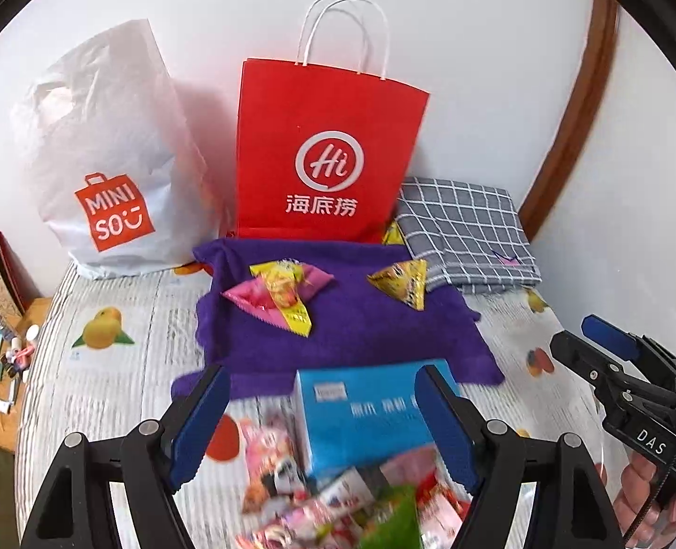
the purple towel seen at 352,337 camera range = 342 millimetres
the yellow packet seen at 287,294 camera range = 309 millimetres
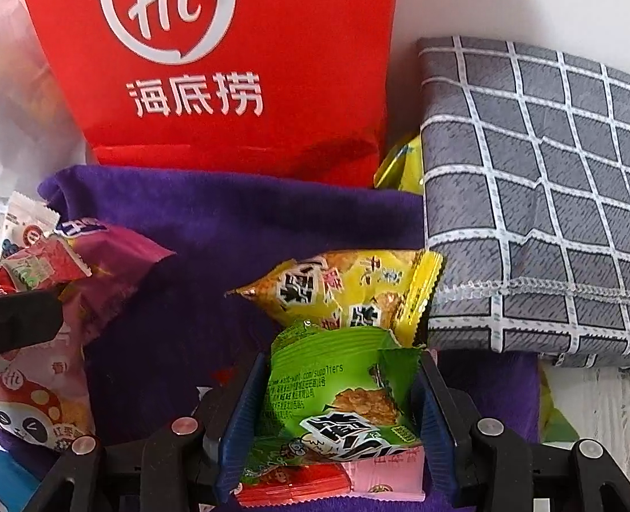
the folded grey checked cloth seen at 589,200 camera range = 164 millimetres
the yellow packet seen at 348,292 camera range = 150 millimetres
